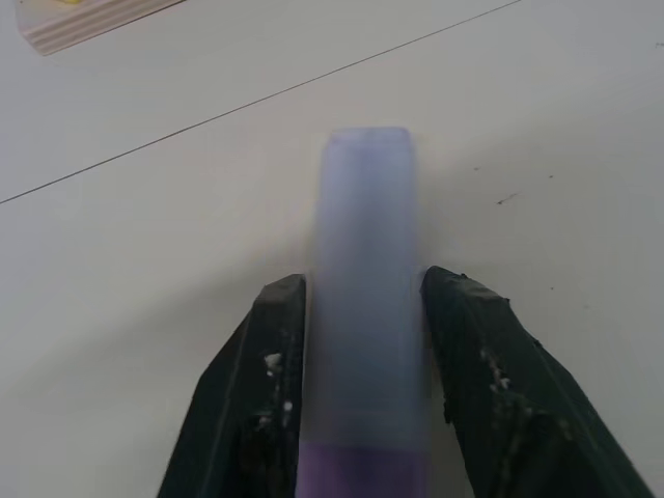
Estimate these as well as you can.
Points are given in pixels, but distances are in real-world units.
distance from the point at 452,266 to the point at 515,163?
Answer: 1.6 inches
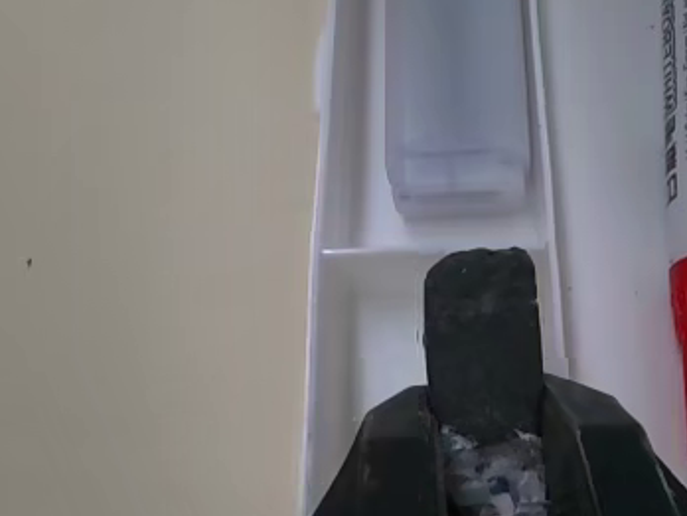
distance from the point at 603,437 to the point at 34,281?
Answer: 4.5 inches
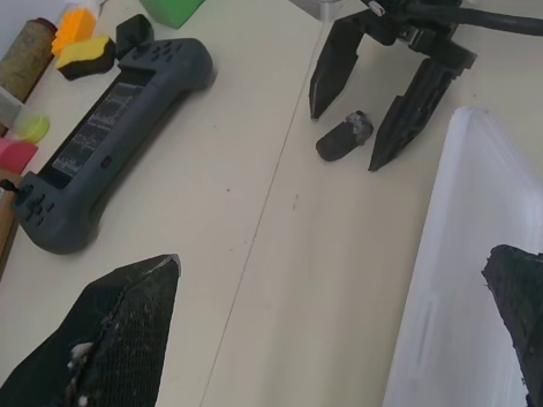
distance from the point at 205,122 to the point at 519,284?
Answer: 13.2 inches
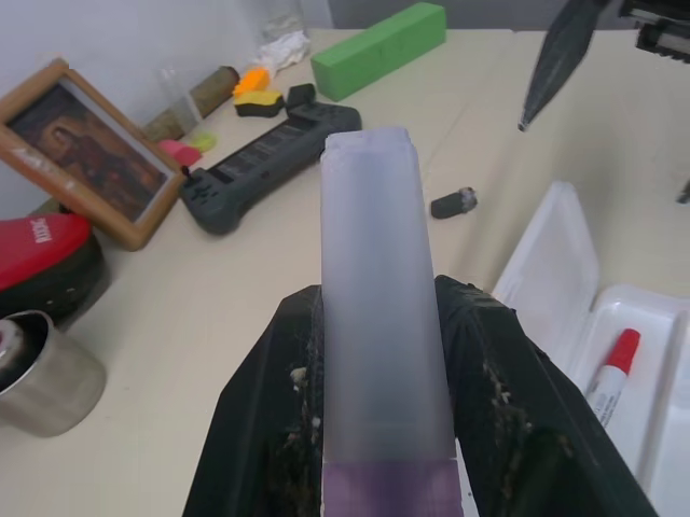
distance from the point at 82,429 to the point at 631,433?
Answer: 15.1 inches
